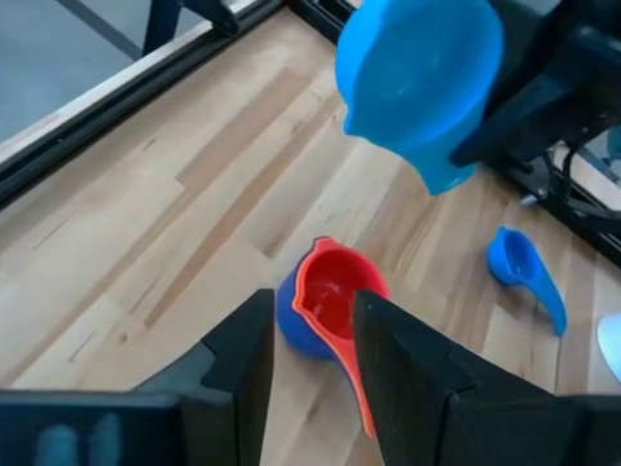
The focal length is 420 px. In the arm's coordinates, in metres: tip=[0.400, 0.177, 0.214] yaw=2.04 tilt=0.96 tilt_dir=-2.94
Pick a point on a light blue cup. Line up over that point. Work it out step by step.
Light blue cup: pixel (421, 45)
Going straight down, the gripper lands at: (184, 426)
Gap right in the picture: about 0.050 m
Gap up in the picture: about 0.126 m
Picture right, in the arm's axes = (cos(yaw), sin(yaw)) = (cos(2.04), sin(2.04)) = (-0.452, 0.892)
Picture up, in the arm's axes = (-sin(yaw), cos(yaw)) = (-0.892, -0.452)
Move = gap right * picture right + gap up * picture up = 0.050 * (-0.452, 0.892) + 0.126 * (-0.892, -0.452) = (-0.135, -0.012) m
New position = tip + move = (0.400, 0.177) + (-0.135, -0.012) = (0.265, 0.165) m
Length of the move = sqrt((-0.135)^2 + (-0.012)^2) = 0.136 m
Already lined up (within 0.02 m)? 0.136 >= 0.02, so no
